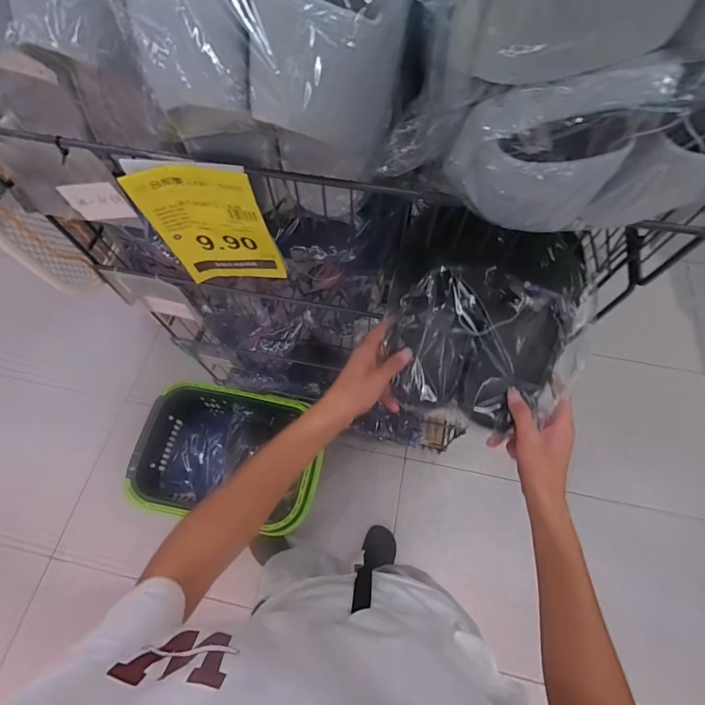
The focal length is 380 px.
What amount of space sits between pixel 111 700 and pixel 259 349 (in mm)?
813

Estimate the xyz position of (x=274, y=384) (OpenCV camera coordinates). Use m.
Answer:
(-0.239, 0.098, 1.177)

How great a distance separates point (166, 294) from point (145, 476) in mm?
634

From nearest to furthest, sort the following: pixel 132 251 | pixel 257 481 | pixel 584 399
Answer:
pixel 257 481, pixel 132 251, pixel 584 399

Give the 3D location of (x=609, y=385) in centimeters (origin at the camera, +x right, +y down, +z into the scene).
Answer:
(113.8, 14.6, 168.8)

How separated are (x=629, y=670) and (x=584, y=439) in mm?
970

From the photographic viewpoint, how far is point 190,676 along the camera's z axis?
0.242m

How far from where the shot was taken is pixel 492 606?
3.913 feet

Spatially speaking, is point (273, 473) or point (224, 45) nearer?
point (224, 45)

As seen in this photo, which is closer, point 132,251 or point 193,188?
point 193,188

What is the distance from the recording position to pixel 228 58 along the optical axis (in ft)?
0.952

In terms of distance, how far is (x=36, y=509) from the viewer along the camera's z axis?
1883 millimetres

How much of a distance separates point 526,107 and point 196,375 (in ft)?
6.044

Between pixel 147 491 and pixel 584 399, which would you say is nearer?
pixel 147 491

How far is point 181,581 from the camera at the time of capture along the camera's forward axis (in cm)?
39.6

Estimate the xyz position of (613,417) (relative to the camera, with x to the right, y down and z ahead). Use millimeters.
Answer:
(1161, 290, 1697)

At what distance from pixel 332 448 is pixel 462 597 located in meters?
0.648

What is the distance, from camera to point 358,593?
0.487 metres

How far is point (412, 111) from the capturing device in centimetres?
35.3

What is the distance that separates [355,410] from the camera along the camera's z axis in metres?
0.450

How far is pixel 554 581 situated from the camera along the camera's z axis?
0.405 metres

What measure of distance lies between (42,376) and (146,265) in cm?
181.3

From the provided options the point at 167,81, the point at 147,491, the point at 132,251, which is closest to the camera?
the point at 167,81
